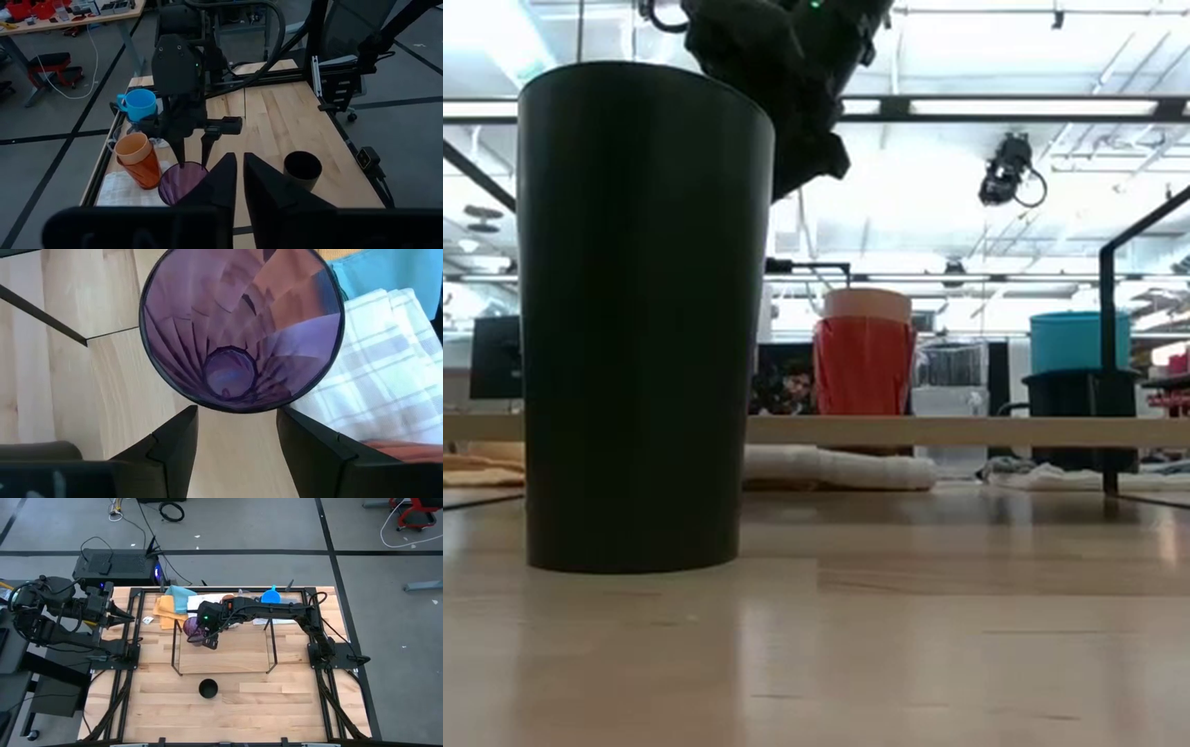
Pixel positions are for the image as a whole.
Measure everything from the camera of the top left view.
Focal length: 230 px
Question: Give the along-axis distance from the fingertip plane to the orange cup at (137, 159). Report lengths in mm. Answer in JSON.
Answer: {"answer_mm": 350}

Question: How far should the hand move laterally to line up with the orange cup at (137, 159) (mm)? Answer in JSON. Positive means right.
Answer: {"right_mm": -203}

